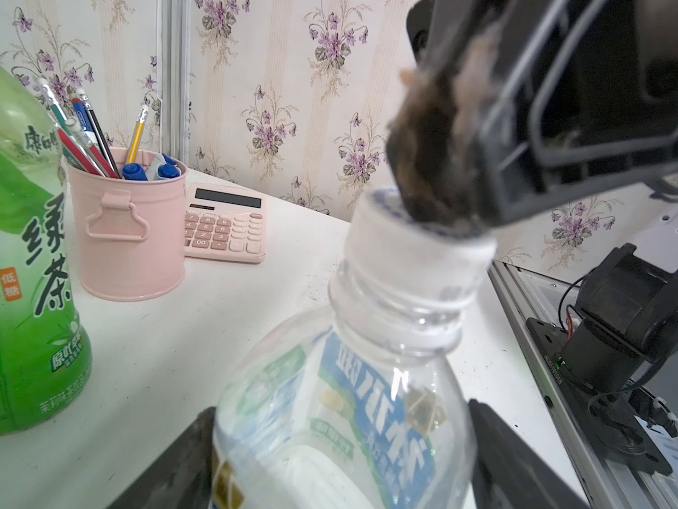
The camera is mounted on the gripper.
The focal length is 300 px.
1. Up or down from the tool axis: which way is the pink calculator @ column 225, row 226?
In the gripper frame, pointing straight at the pink calculator @ column 225, row 226 requires the gripper to move down.
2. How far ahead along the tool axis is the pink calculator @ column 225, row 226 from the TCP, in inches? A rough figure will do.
Around 13 inches to go.
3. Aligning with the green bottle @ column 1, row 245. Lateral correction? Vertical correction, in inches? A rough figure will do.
Translate 6 inches to the left and 1 inch up.
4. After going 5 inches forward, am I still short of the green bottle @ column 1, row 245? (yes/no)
no
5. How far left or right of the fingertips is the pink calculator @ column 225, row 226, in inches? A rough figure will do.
Close to 7 inches to the left.
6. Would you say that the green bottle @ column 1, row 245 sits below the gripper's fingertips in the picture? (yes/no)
No.
